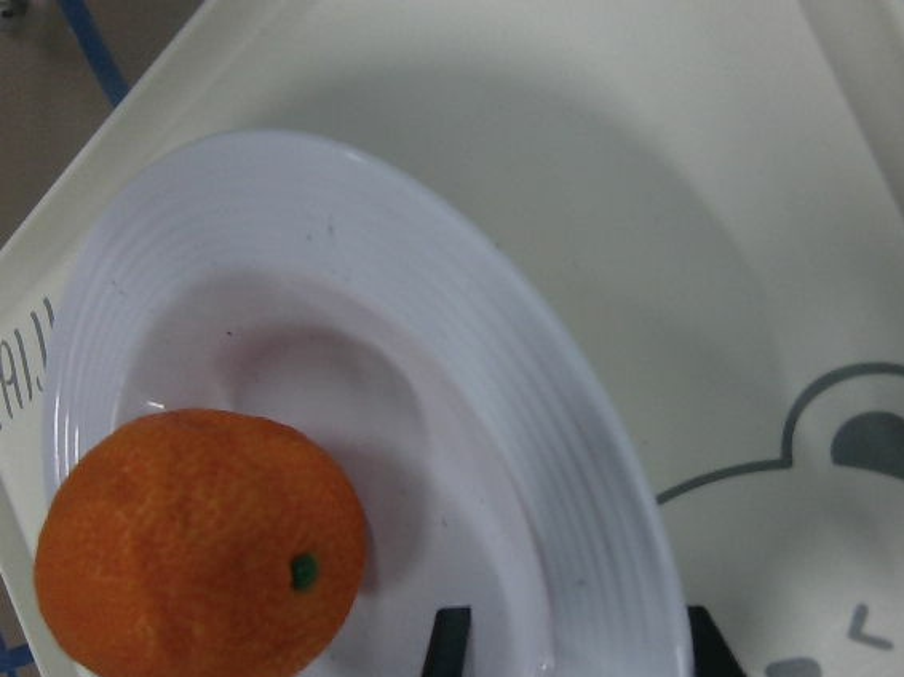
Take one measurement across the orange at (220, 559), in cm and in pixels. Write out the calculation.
Real size: about 7.3 cm
Opposite edges: (44, 530), (359, 582)
Apparent size = sqrt((359 - 44)^2 + (582 - 530)^2) = 319 px
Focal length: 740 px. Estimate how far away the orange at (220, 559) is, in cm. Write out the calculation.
Depth = focal length * real size / apparent size = 740 * 7.3 / 319 = 16.9 cm
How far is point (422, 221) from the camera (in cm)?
14.4
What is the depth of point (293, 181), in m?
0.159
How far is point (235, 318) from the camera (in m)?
0.194
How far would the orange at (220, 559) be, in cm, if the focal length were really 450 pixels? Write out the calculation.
Depth = focal length * real size / apparent size = 450 * 7.3 / 319 = 10.3 cm
